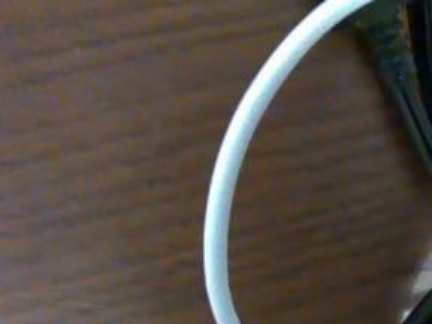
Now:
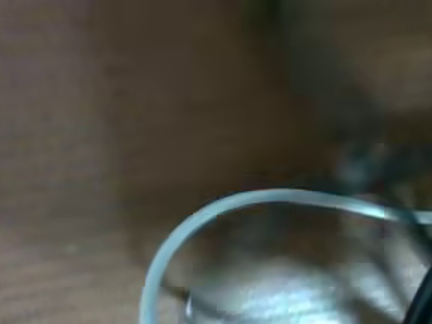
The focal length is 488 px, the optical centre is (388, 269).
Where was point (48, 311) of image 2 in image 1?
out of view
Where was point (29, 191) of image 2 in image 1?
out of view
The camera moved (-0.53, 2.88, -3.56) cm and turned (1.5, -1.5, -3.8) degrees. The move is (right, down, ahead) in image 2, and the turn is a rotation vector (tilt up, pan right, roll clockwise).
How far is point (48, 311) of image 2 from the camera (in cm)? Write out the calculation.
Same point in image 1: out of view, so can't triangulate
Estimated depth: about 11.8 cm
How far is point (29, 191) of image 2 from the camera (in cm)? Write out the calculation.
Same point in image 1: out of view, so can't triangulate
Estimated depth: about 10.9 cm
